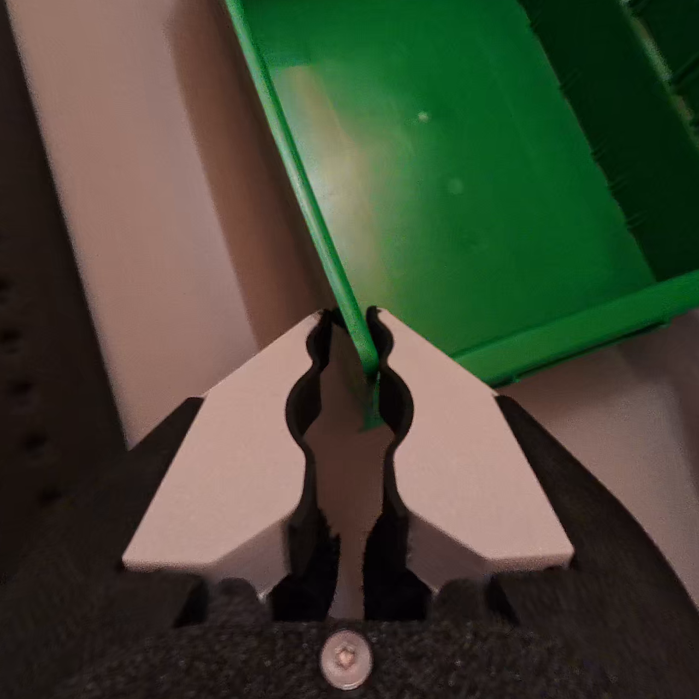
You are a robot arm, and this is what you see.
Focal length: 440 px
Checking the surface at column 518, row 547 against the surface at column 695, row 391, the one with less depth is the surface at column 518, row 547.
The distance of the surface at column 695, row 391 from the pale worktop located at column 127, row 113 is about 33.0 cm.
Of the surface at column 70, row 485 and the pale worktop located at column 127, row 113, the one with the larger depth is the pale worktop located at column 127, row 113.
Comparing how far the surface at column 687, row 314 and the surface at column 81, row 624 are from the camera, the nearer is the surface at column 81, row 624.
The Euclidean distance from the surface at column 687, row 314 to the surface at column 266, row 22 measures 28.5 cm.
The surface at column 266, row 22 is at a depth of 24.5 cm.
